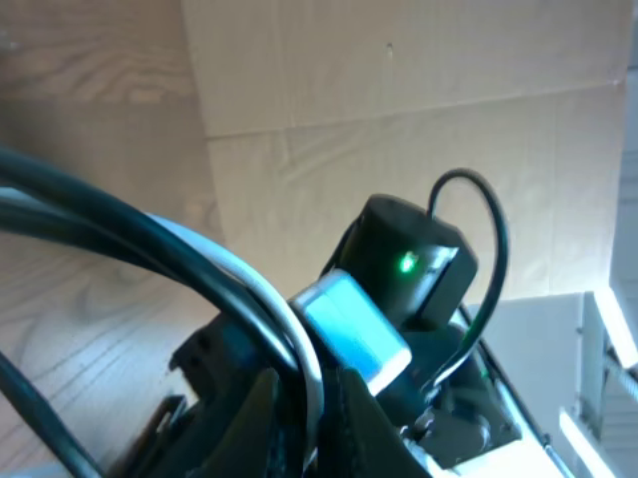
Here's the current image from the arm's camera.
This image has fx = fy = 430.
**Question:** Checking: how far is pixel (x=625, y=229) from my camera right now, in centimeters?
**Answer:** Pixel (x=625, y=229) sits about 283.8 cm away.

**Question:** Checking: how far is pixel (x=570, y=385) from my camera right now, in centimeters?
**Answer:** Pixel (x=570, y=385) sits about 335.4 cm away.

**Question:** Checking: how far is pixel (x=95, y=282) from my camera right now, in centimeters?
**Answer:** Pixel (x=95, y=282) sits about 44.0 cm away.

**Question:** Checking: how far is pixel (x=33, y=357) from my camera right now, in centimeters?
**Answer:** Pixel (x=33, y=357) sits about 34.8 cm away.

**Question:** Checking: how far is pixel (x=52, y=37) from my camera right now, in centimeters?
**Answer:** Pixel (x=52, y=37) sits about 41.1 cm away.

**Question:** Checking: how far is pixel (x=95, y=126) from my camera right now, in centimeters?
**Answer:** Pixel (x=95, y=126) sits about 46.9 cm away.

